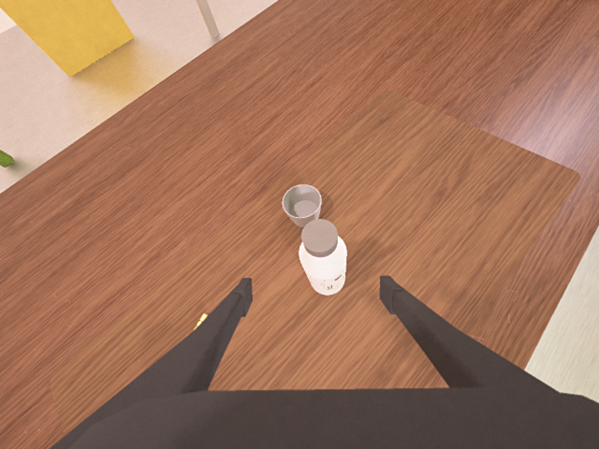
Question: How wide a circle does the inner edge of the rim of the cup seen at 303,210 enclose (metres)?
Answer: 0.051

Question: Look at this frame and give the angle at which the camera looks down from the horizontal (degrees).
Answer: 62

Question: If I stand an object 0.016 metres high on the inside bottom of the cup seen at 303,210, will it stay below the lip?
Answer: yes

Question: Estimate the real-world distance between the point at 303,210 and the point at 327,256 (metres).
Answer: 0.157

